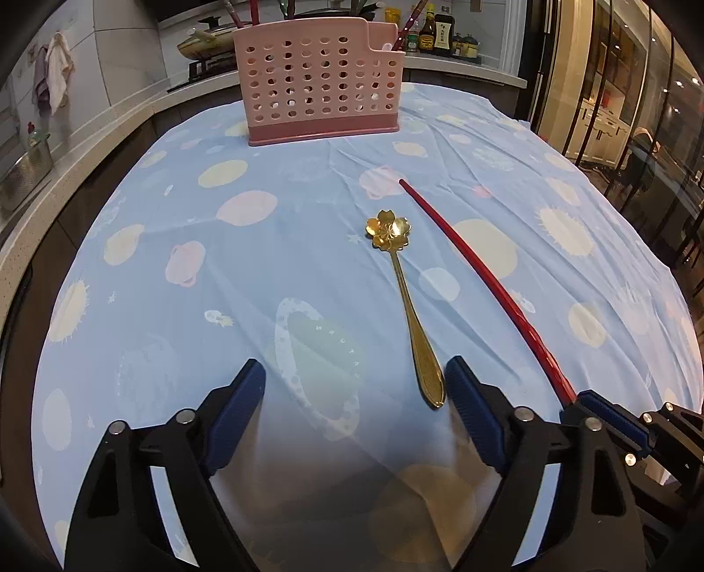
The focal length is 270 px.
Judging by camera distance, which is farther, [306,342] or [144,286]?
[144,286]

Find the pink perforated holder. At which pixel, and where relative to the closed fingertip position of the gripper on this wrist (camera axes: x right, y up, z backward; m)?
(318,83), offset (-0.035, 0.247, -0.095)

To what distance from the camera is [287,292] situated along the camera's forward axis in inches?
5.64

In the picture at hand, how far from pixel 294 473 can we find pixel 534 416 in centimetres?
9.2

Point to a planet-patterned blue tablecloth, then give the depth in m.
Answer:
(175, 263), 0.158 m

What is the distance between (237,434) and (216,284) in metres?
0.095

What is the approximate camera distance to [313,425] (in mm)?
102

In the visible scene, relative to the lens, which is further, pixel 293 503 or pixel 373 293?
pixel 373 293

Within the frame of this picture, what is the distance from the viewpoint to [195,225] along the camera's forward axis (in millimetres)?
181

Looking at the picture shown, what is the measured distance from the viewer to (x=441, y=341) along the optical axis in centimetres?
12.6

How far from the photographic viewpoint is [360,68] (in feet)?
0.721

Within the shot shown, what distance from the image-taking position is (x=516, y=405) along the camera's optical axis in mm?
103

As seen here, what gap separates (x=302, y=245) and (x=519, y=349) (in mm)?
140

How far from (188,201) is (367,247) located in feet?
0.556

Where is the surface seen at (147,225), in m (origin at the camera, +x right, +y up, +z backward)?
(-0.183, 0.054, -0.186)

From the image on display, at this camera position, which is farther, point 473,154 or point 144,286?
point 473,154

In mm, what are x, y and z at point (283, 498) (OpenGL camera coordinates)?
(-28, -85, -81)

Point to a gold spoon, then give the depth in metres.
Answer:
[403,299], 0.141 metres

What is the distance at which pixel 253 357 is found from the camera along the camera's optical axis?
0.121 m

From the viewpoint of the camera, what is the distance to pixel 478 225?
7.07 inches

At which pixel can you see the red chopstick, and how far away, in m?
(501, 294), 0.142 m
